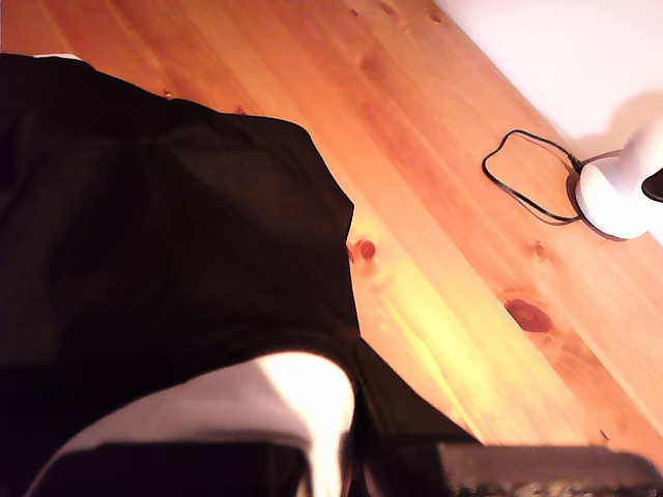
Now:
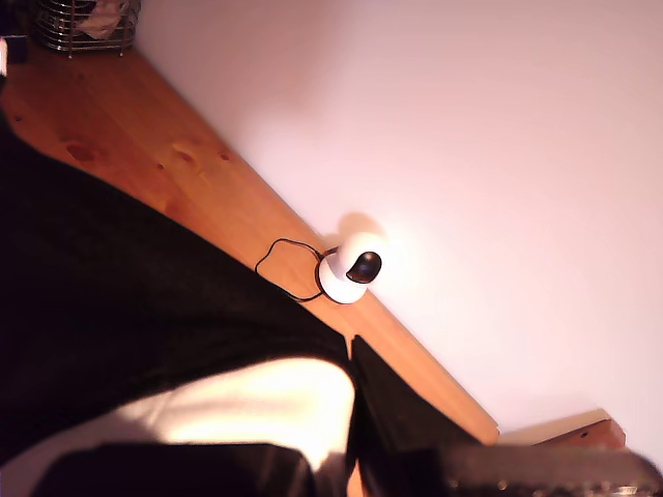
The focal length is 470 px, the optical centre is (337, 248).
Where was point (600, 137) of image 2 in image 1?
out of view
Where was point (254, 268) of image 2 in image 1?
[481, 164]
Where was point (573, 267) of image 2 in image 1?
out of view
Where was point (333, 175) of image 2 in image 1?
[624, 27]
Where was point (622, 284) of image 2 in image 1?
out of view
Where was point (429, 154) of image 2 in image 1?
out of view
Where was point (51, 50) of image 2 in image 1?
out of view
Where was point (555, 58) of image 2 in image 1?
out of view
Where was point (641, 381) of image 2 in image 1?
out of view
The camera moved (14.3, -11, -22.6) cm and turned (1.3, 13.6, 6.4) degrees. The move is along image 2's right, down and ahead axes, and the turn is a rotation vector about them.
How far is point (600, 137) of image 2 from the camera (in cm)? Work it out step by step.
Same point in image 1: out of view, so can't triangulate
Depth ≈ 50.3 cm
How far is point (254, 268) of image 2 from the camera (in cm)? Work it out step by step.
Same point in image 1: (481, 164)
Lens distortion: small
Corrected for the turn = (481, 164) rotated by (-1.3, -13.6, -6.4) degrees = (356, 169)
Parallax in x = 356 - 254 = 102 px
Pixels from centre = 356 - 337 = 19 px
Depth = (focal length × move right - pixels from centre × move ahead) / parallax = (470 × 14.3 - 19 × (-22.6)) / 102 = (6721 - (-429.4)) / 102 = 7150.4 / 102 = 70.1 cm
